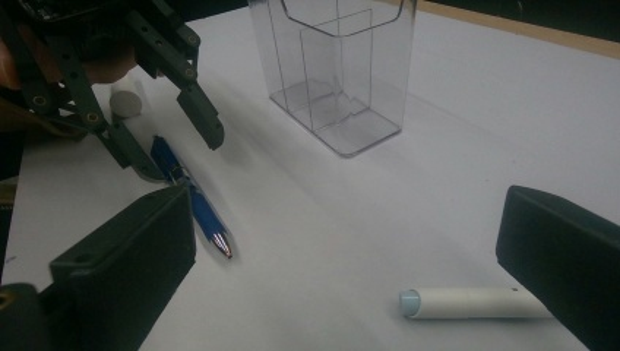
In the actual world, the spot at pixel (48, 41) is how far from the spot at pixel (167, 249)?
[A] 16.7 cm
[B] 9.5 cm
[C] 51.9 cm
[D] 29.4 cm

[A] 16.7 cm

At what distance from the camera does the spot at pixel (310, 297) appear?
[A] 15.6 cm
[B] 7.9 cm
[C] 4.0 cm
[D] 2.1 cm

[A] 15.6 cm

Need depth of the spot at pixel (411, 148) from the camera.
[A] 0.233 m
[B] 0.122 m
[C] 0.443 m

[A] 0.233 m

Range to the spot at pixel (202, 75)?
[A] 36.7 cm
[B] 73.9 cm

[A] 36.7 cm

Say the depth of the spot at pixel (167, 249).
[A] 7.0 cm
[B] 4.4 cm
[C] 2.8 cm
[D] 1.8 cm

[A] 7.0 cm

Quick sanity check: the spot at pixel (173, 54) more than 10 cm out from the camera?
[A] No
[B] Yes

[B] Yes

